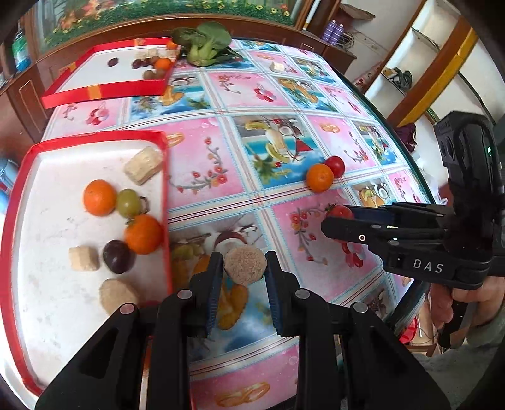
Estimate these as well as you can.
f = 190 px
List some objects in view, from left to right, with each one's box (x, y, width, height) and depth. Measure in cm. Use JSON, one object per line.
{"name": "small orange fruit", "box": [83, 179, 33, 37], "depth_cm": 14.0}
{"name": "dark purple grape", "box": [102, 240, 34, 34], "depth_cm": 13.1}
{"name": "green grape", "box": [116, 189, 26, 30], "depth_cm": 15.4}
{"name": "small orange fruit", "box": [124, 214, 39, 41], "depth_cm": 13.9}
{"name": "dark purple grape", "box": [132, 59, 10, 10], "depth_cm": 26.5}
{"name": "small orange fruit", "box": [154, 58, 18, 13], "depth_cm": 26.0}
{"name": "small orange fruit", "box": [306, 164, 28, 29], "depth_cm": 22.0}

